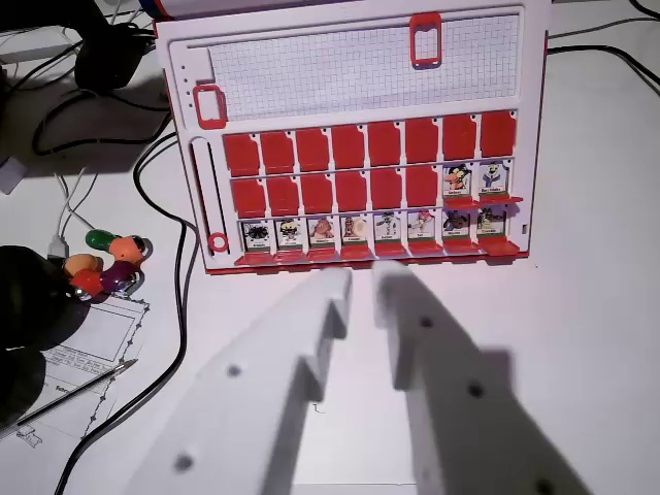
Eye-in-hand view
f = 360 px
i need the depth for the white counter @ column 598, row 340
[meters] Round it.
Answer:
Estimated at 0.30 m.
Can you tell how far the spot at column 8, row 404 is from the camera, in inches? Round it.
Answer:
Approximately 12 in.
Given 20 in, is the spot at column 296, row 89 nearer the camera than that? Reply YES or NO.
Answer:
YES
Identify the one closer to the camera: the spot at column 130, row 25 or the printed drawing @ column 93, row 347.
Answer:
I'd say the printed drawing @ column 93, row 347.
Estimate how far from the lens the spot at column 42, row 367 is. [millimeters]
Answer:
Depth: 325 mm.
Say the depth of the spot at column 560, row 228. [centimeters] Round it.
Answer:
I'd estimate 34 cm.
